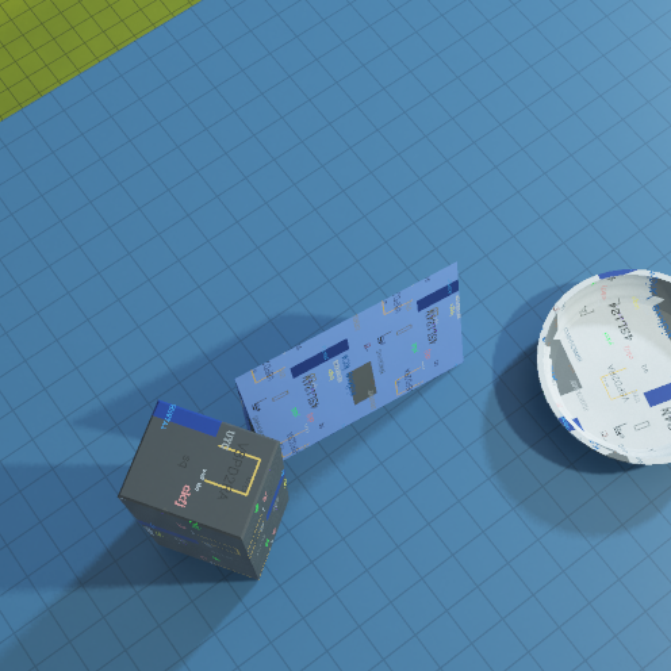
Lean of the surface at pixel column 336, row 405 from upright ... 17 deg
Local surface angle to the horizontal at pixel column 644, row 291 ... 55 deg
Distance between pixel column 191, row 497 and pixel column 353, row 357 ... 9.8 centimetres
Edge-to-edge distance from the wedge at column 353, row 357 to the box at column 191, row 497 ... 1.0 centimetres
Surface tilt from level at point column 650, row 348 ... 0 deg
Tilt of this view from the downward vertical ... 21 deg
